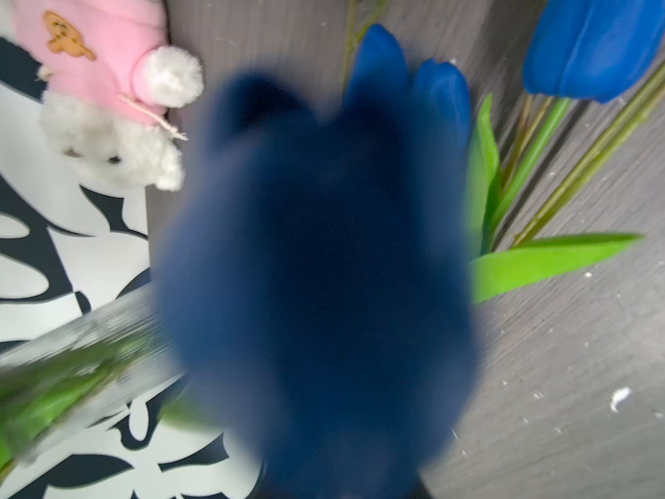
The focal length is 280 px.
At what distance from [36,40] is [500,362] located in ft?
1.45

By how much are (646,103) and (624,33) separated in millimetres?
53

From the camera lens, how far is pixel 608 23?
0.244ft

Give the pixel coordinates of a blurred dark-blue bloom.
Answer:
(317, 280)

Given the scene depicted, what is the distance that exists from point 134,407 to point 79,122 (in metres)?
0.52

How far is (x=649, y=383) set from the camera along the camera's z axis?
0.440 feet

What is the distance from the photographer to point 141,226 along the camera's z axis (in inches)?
19.95

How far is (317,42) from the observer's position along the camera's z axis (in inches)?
7.10

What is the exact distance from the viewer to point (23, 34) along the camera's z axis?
246 millimetres

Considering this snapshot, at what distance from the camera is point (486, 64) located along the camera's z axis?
0.433ft

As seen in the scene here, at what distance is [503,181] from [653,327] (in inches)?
3.55

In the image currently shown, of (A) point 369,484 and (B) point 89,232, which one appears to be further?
(B) point 89,232

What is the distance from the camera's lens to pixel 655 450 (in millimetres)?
141

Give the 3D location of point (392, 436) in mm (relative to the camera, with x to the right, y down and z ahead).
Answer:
(15, 43, 70)

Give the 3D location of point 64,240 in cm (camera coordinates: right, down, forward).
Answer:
(-41.4, -1.4, 43.3)

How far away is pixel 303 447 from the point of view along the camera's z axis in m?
0.06

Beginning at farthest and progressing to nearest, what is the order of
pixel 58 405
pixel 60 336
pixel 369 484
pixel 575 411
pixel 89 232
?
pixel 89 232
pixel 60 336
pixel 58 405
pixel 575 411
pixel 369 484
